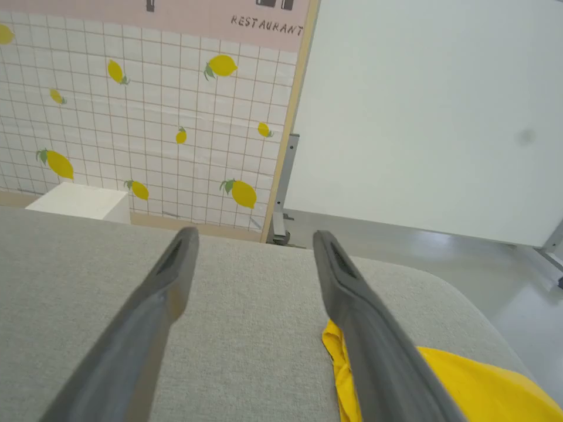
Depth estimate for pixel [326, 21], please. I need it in cm. Digits only.
Answer: 83.9
Which object has the greater depth, the garment at [461, 380] or the stand at [444, 117]?
Answer: stand
Which one is deeper in the image, pixel [372, 52] or pixel [316, 385]?
Answer: pixel [372, 52]
Which of pixel [290, 60] and pixel [353, 54] is at the front, depth-wise?
Answer: pixel [290, 60]
